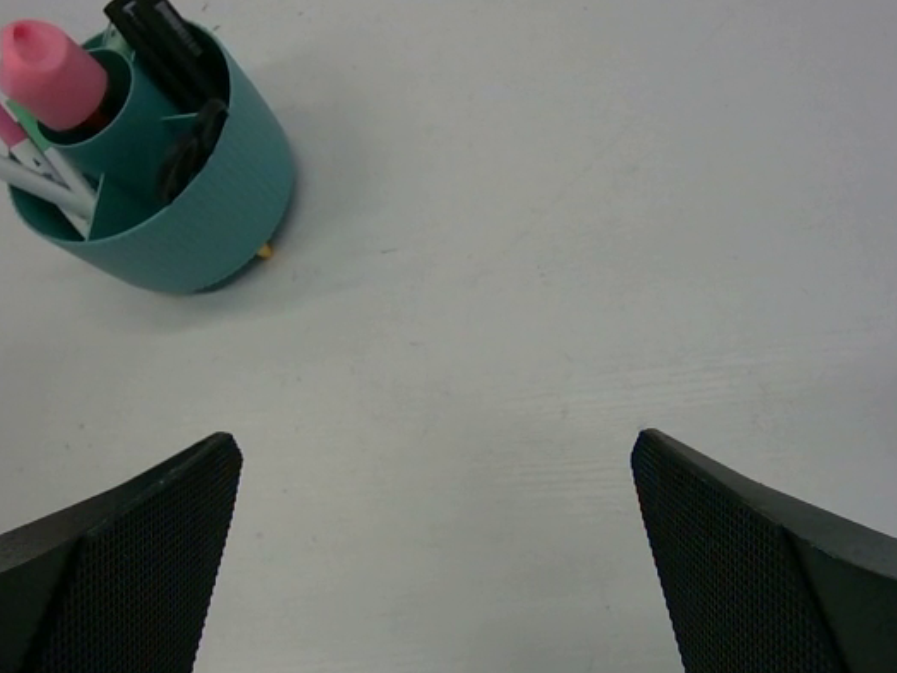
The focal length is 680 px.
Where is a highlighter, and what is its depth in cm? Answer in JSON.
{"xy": [45, 71], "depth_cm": 31.3}
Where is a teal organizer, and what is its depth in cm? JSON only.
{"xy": [182, 247], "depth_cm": 37.3}
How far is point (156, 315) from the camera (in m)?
0.44
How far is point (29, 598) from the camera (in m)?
0.08
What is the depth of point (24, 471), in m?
0.43
